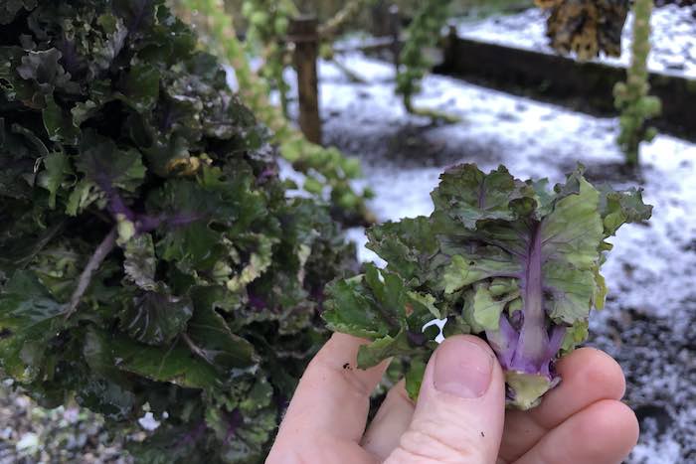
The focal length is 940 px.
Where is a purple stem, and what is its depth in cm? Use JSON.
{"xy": [532, 311], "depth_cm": 22.6}
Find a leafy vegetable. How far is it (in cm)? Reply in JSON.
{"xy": [487, 274], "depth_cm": 22.7}
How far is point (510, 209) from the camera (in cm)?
22.3
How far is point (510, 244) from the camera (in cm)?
22.8
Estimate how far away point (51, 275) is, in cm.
24.7
